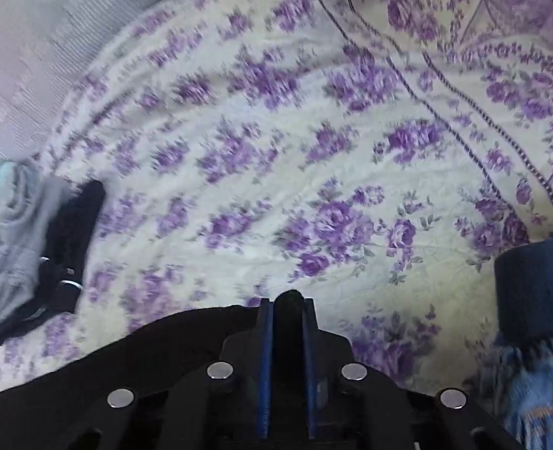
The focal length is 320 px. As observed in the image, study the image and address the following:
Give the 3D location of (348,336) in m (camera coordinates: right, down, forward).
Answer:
(0.039, 0.061, 0.168)

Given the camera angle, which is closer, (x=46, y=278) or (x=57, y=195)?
(x=46, y=278)

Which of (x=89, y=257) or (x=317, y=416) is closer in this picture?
(x=317, y=416)

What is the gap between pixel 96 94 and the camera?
43.4cm

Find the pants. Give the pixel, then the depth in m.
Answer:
(86, 395), 0.192 m

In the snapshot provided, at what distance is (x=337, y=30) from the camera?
29.7 centimetres

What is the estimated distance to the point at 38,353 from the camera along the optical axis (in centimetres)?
28.9

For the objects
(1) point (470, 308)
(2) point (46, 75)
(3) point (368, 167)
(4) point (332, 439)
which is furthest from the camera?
(2) point (46, 75)

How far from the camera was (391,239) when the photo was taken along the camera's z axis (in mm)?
189

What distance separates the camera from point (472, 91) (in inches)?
8.76

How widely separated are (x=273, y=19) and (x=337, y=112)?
0.440ft

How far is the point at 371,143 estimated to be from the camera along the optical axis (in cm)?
24.4

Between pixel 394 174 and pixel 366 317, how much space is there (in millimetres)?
104

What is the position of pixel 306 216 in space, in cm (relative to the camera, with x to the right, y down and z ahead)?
(2.2, -0.6, 23.3)

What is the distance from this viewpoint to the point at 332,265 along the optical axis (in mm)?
199

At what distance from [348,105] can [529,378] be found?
0.265 meters

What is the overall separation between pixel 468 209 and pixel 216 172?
22.9 cm

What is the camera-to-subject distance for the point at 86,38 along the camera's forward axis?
1.320ft
